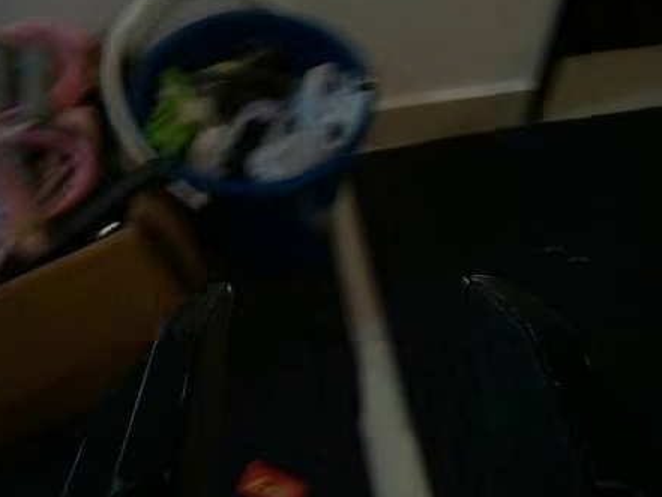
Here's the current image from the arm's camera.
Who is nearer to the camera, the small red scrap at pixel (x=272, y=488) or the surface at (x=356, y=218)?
small red scrap at pixel (x=272, y=488)
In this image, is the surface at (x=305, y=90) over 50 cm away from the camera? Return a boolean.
true
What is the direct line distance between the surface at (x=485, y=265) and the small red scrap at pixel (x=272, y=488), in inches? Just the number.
17.2
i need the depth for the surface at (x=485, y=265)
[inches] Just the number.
36.7
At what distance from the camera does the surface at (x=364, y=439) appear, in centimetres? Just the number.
80.7
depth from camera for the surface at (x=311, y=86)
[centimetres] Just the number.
75.9
